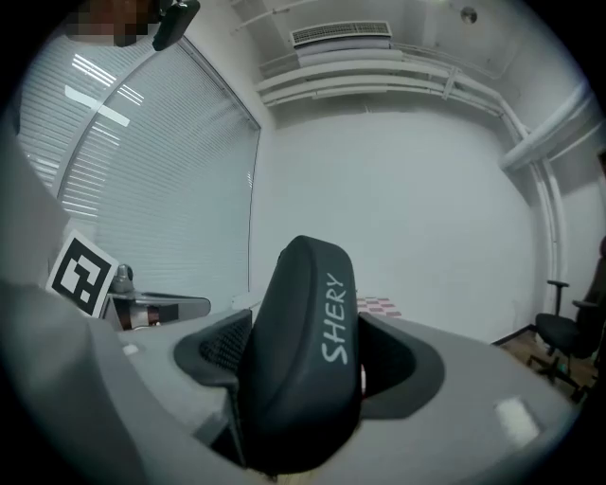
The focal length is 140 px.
sensor-to-point at (293, 149) distance (inches)	53.1
excess range of the point at (231, 188) relative to the point at (209, 232) (inches)	6.0
the point at (183, 248) ↔ the point at (398, 292) distance (inches)	56.0
the point at (274, 253) depth estimate (inches)	50.9
measured depth of the point at (332, 203) (inches)	46.5
sensor-to-point at (183, 248) distance (inches)	22.7
